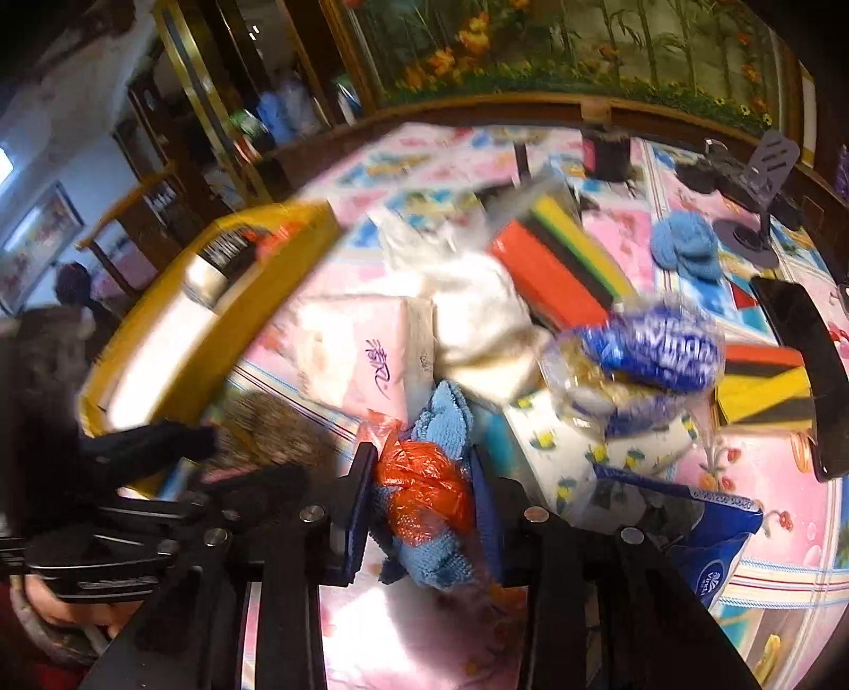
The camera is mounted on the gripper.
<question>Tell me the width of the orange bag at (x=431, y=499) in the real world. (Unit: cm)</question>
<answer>2.4cm.</answer>
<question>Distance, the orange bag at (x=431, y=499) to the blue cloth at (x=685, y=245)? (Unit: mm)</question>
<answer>219mm.</answer>
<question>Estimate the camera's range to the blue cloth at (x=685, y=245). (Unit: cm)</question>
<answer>15.1cm.</answer>
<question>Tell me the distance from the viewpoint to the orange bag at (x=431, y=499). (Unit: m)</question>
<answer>0.099m.</answer>
